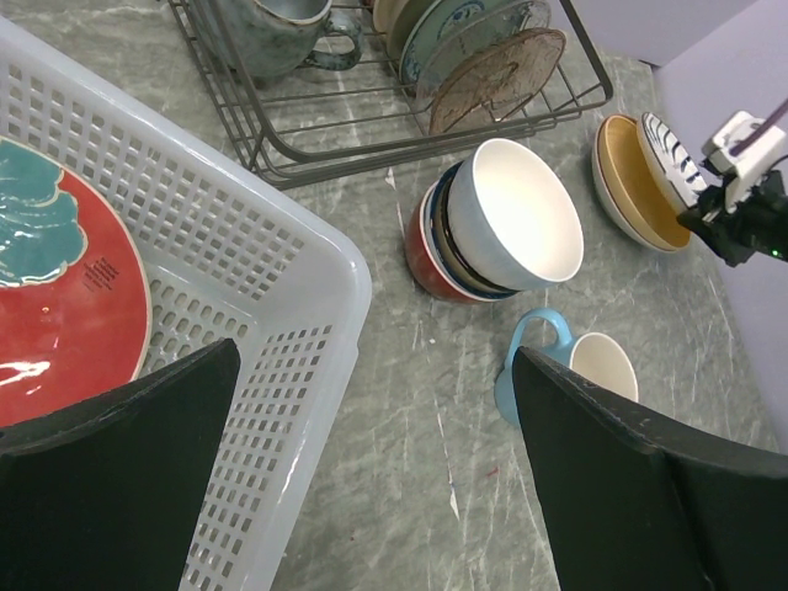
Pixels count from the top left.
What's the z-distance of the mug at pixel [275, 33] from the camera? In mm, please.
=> Somewhere near 332 mm.
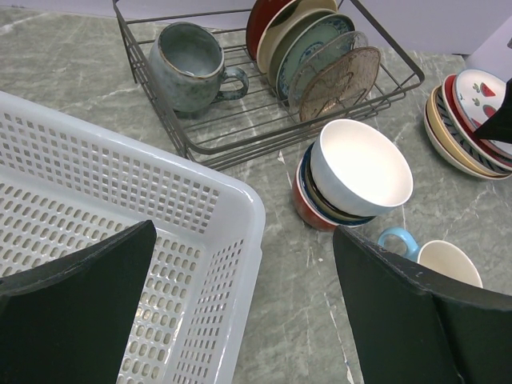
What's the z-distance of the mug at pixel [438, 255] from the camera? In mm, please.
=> Somewhere near 367 mm.
